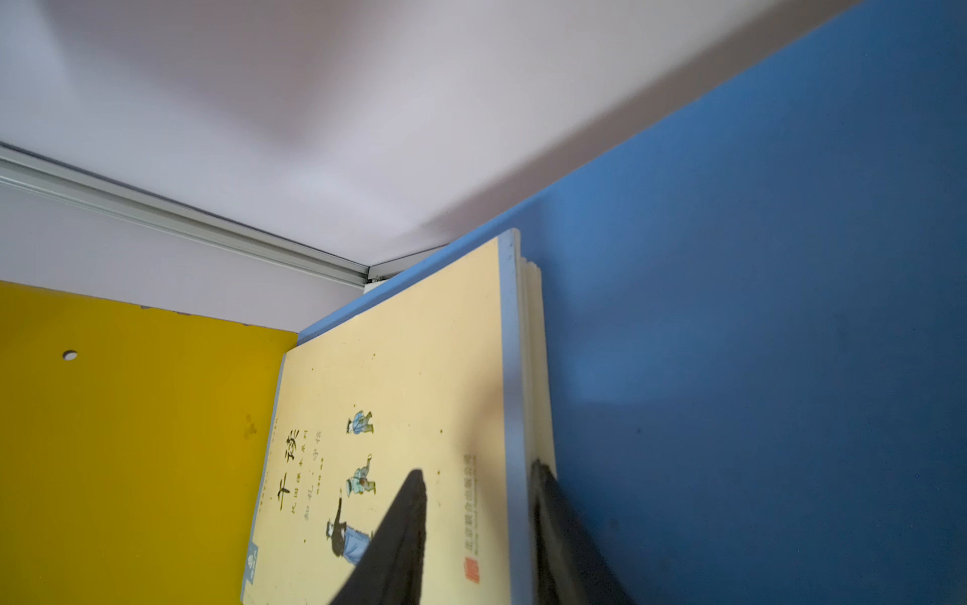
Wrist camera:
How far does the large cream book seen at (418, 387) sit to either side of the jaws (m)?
About 0.022 meters left, I think.
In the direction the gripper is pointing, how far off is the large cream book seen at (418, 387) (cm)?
About 3.8 centimeters, forward only.
